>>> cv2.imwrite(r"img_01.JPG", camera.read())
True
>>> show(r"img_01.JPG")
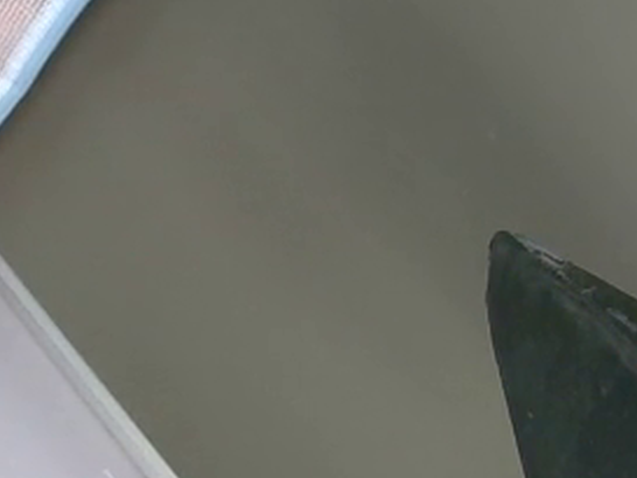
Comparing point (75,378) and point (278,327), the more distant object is point (75,378).
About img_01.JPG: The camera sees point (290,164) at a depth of 406 mm.
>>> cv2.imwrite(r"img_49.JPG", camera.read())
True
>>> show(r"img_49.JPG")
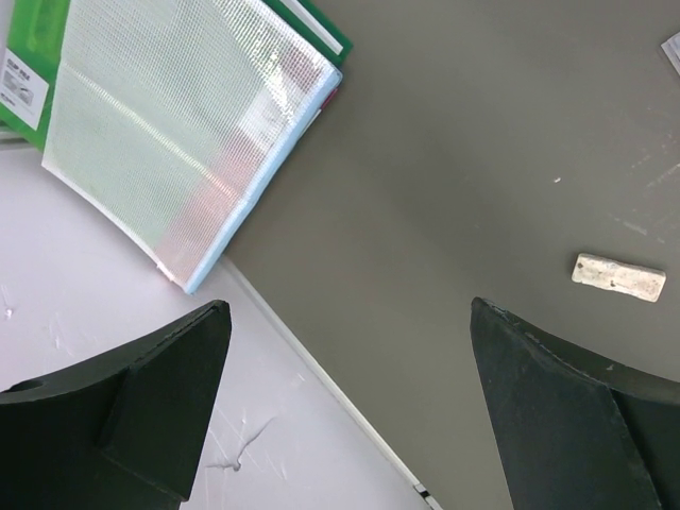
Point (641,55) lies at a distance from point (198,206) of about 395 mm.
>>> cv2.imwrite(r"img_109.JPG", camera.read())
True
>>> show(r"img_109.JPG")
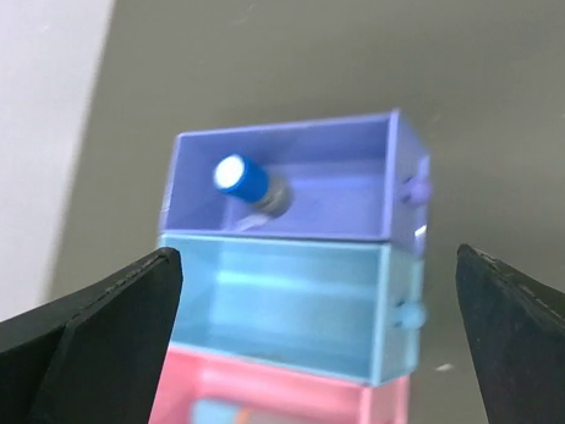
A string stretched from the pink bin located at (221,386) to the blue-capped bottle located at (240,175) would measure 166 mm.
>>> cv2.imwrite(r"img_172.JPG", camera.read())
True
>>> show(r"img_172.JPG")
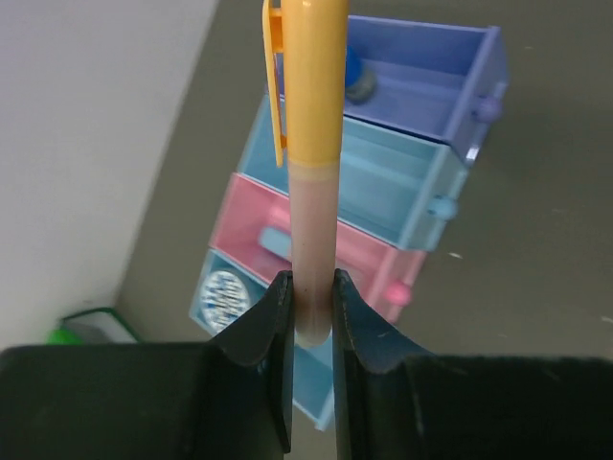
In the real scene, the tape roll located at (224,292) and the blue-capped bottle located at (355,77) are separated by 221 mm, point to point.
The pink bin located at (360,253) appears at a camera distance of 345 mm.
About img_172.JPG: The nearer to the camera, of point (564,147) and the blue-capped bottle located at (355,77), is point (564,147).
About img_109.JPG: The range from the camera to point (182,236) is 334 mm.
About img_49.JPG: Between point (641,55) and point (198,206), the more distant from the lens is point (198,206).
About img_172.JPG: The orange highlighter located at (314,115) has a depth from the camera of 81 mm.
